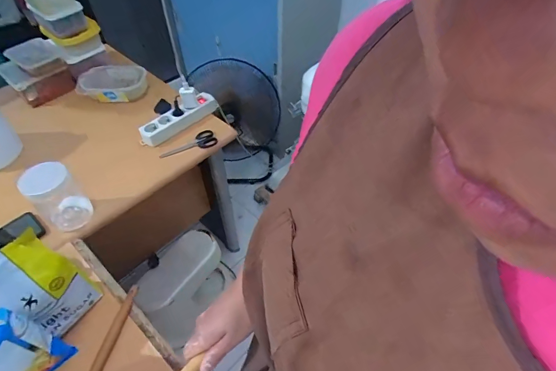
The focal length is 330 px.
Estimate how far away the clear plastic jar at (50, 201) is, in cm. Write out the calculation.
Endpoints: (32, 166), (82, 227)
Real span: about 16.5 cm
Span in the image = sqrt((82 - 32)^2 + (227 - 166)^2) = 79 px
Depth = focal length * real span / span in the image = 330 * 16.5 / 79 = 68.9 cm
